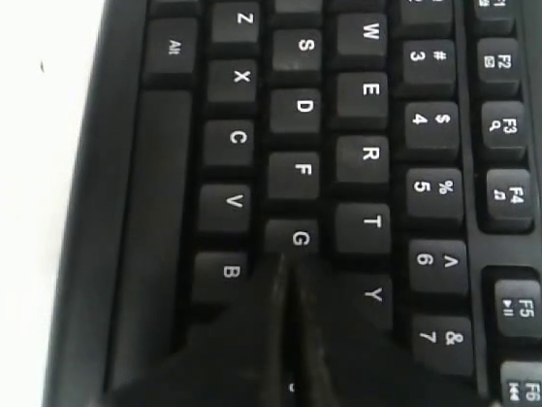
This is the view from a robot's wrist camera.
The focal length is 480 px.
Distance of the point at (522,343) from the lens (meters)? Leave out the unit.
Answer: 0.118
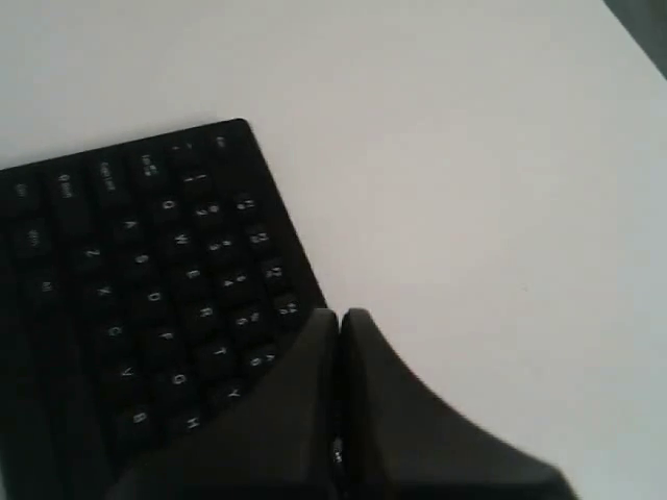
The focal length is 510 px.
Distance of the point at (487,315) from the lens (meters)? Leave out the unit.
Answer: 0.291
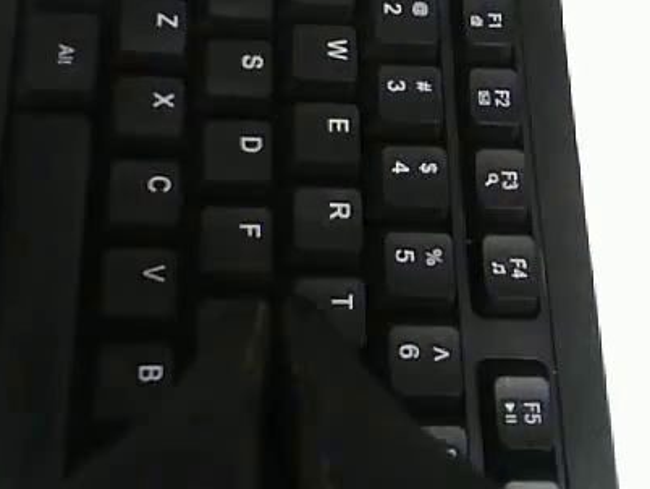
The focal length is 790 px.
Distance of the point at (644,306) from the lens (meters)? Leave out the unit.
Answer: 0.199
